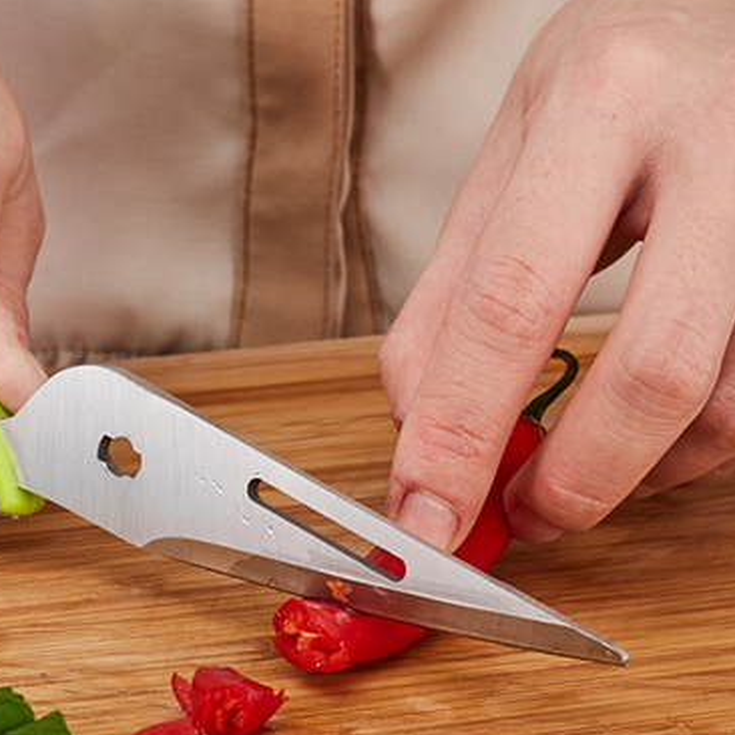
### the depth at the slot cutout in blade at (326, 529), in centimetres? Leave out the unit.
38.9

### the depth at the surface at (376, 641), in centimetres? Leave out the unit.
33.4

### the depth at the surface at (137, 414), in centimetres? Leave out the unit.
34.7

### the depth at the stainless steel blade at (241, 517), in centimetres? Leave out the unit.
34.0

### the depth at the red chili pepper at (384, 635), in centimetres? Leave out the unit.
33.6

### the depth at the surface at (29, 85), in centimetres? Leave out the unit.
51.0

